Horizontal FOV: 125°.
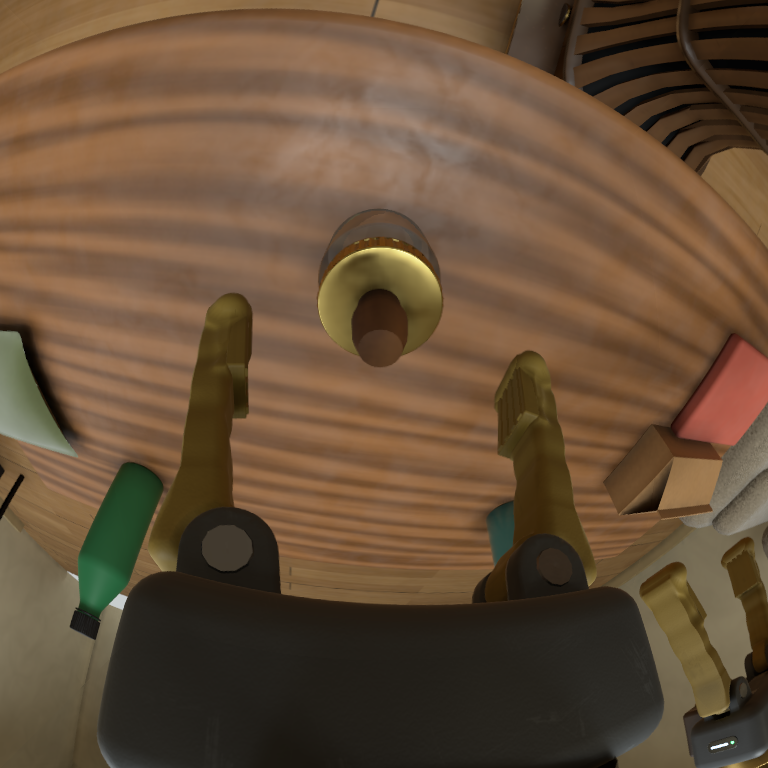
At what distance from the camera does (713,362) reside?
0.304 m

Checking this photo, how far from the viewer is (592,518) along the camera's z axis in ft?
1.649

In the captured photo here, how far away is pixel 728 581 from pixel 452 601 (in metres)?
1.961

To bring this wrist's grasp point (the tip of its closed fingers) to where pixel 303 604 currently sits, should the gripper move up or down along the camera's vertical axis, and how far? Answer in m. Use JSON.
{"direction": "down", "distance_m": 0.042}

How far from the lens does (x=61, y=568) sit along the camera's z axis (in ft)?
7.479

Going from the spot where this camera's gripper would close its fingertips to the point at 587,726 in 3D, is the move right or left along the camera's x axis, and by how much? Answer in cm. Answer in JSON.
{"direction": "right", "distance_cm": 2.8}

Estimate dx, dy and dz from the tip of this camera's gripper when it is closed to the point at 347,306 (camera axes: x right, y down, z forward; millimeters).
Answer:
(-18, -25, 35)

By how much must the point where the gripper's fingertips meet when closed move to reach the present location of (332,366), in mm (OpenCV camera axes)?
(-44, -2, 166)

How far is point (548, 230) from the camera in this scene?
0.750 feet

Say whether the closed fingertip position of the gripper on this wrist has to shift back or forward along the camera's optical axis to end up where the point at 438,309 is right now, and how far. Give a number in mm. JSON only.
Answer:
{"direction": "forward", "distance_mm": 37}

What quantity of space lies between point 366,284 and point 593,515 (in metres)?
0.563

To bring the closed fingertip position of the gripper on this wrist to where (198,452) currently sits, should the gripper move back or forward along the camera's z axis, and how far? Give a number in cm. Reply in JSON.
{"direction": "back", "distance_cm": 6.7}

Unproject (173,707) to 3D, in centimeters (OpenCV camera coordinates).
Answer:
(-2.3, 3.6, 2.2)

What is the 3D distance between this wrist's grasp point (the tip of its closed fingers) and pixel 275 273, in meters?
0.155

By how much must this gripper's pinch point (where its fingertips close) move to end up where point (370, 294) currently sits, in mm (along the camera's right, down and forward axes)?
(-6, -29, 25)

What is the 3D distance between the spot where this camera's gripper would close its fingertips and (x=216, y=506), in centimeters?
9.0

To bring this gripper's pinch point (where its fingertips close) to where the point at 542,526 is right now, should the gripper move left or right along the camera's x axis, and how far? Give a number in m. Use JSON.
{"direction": "right", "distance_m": 0.038}

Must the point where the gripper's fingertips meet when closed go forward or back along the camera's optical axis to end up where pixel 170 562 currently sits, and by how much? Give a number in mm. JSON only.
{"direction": "back", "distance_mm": 85}

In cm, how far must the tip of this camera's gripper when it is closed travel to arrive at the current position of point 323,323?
5.4

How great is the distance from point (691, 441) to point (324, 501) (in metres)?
0.517
